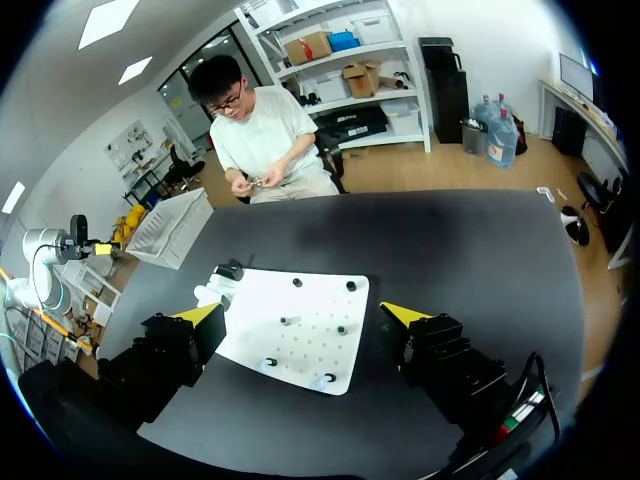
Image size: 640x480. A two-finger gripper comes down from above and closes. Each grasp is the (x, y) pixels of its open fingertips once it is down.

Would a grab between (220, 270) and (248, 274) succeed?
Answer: Yes

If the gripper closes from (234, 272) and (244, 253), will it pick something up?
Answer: No

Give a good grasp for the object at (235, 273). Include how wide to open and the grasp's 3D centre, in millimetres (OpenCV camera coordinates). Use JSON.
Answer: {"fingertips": [[227, 285], [237, 264]], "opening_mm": 44, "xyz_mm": [-139, 75, 364]}

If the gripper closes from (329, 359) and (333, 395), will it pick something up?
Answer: Yes

